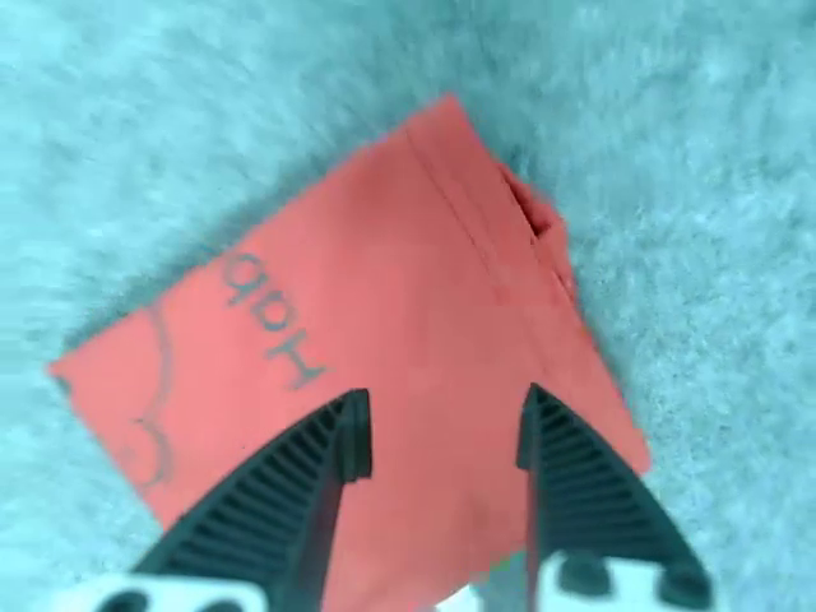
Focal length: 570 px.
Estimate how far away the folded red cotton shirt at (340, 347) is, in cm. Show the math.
Real span ~ 14.2 cm
Edges: (257, 227), (491, 563)
Apparent span = sqrt((491 - 257)**2 + (563 - 227)**2) = 409 px
Depth = focal length * real span / apparent span = 570 * 14.2 / 409 = 19.8 cm
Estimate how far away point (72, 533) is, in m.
0.211
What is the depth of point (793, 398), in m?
0.198
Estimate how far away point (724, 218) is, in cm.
18.6
